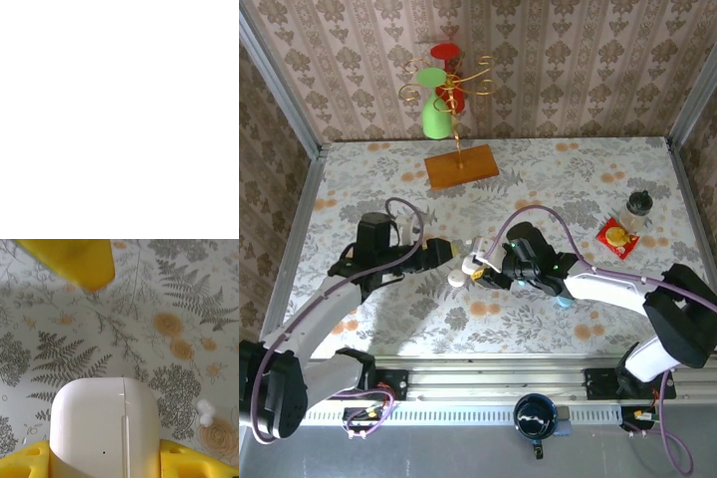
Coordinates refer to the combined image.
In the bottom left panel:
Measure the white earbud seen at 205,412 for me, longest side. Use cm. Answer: Around 2.7cm long.
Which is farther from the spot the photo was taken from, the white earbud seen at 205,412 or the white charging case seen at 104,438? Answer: The white earbud is further away.
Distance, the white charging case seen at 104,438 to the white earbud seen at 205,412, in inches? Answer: My estimate is 6.8in.
